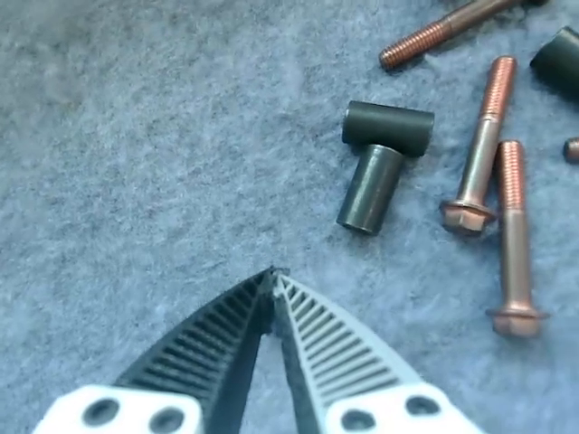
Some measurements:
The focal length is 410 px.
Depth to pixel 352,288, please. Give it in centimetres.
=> 17 cm
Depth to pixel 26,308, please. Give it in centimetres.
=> 20 cm
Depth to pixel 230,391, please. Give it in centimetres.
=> 9 cm
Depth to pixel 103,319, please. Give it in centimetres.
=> 19 cm
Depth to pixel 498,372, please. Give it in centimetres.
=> 15 cm
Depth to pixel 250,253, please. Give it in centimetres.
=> 18 cm
